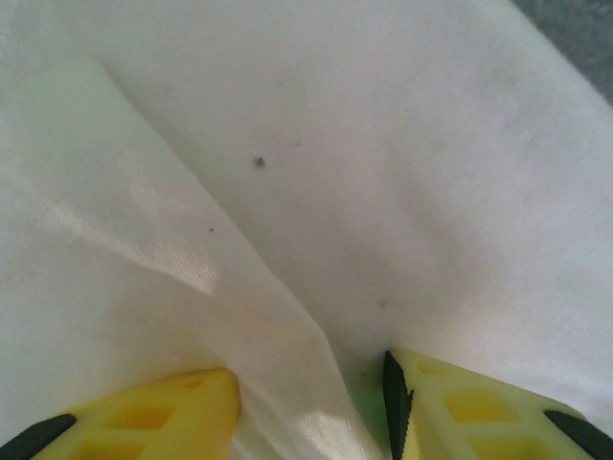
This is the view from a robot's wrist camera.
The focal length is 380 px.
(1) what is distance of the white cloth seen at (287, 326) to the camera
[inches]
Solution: 3 inches
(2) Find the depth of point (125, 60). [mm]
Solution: 68 millimetres
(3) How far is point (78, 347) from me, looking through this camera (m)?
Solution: 0.09 metres
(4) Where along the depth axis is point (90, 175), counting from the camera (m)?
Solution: 0.07 metres
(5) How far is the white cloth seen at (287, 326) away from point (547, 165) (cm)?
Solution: 7 centimetres
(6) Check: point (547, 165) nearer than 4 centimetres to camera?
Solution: no
